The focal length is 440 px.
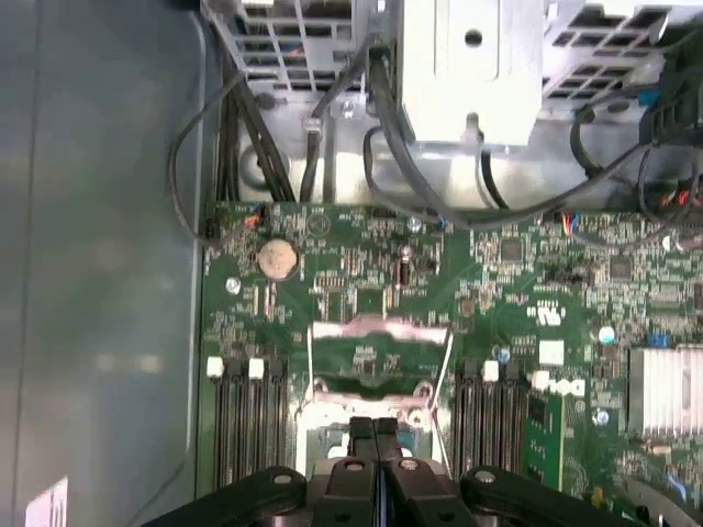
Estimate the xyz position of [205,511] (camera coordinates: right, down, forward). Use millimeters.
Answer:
(-31, 52, 92)

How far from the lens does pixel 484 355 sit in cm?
22.7

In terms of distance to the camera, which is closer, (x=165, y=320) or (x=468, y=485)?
(x=468, y=485)

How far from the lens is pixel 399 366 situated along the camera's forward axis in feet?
0.75

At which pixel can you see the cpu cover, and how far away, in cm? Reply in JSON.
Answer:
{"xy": [378, 325], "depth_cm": 22.6}

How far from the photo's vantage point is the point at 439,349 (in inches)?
8.96

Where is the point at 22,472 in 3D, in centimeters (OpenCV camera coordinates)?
(-8.2, 5.1, 10.8)

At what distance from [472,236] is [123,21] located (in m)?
0.18

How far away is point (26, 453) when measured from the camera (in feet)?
0.36

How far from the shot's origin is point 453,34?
0.15 metres

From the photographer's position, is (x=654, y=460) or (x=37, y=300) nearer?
(x=37, y=300)

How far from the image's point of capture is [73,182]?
0.12 m

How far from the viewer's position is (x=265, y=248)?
8.83 inches

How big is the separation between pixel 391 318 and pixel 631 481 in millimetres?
133

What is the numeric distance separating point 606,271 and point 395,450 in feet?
0.55

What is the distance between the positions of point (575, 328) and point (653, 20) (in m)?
0.14

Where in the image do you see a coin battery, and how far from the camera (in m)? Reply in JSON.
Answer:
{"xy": [277, 257], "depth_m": 0.224}

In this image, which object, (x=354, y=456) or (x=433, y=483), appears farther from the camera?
(x=354, y=456)

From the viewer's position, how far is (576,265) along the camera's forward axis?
228 millimetres
